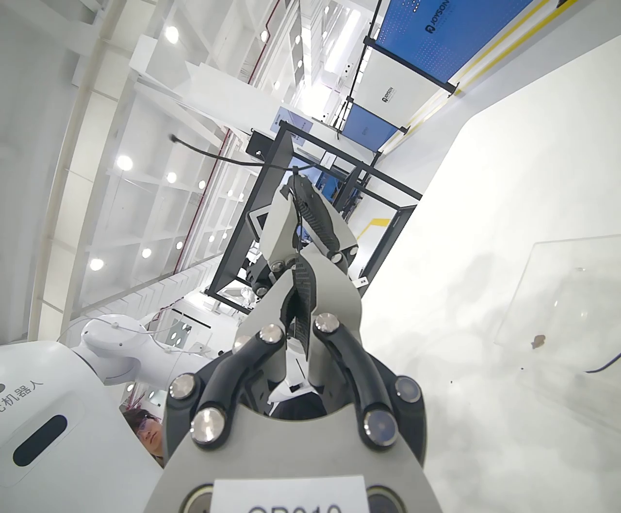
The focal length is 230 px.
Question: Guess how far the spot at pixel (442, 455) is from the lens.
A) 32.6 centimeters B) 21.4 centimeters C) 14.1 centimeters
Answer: B

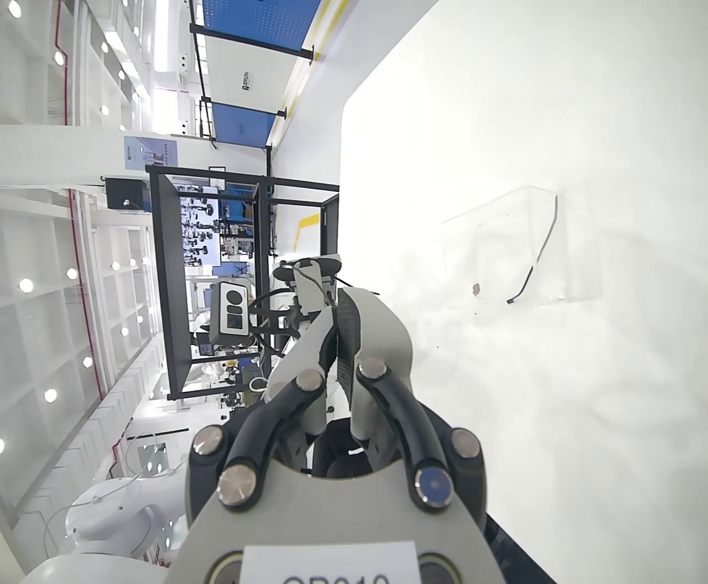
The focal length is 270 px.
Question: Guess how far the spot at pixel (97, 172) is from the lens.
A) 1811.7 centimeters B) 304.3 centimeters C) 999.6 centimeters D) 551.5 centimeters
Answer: B

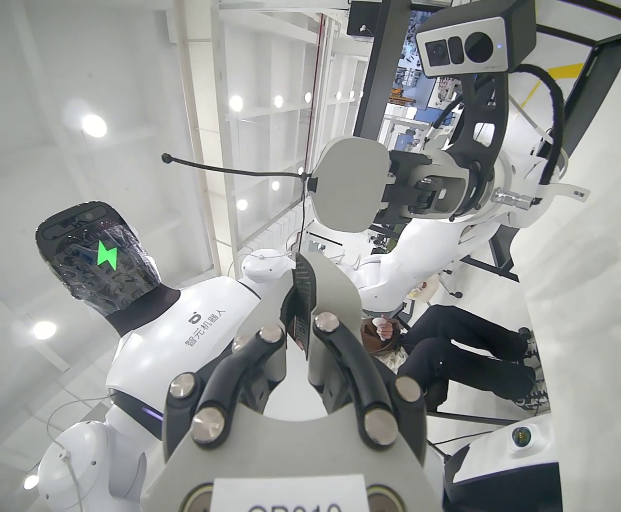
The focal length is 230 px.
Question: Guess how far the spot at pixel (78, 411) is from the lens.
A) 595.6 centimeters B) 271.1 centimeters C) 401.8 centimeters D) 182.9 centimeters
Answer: B

